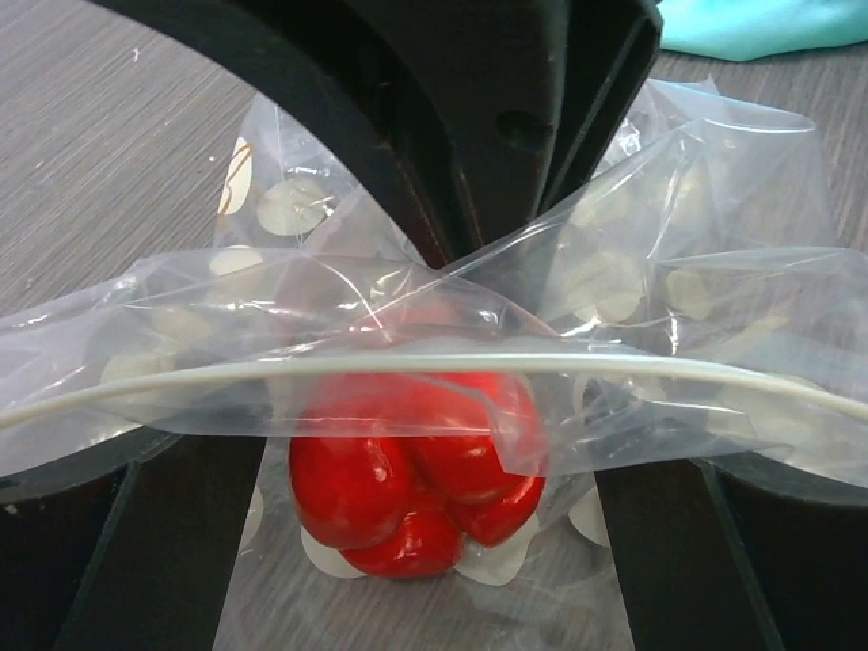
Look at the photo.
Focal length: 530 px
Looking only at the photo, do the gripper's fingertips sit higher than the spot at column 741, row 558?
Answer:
Yes.
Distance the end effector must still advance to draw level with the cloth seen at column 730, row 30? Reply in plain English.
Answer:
Approx. 6.8 inches.
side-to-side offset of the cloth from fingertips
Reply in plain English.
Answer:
For the cloth: 5.3 inches to the right.
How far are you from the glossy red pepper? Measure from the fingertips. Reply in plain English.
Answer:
It's 1.3 inches.
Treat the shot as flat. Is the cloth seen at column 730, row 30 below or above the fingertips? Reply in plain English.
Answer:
The cloth seen at column 730, row 30 appears above the fingertips in the shot.
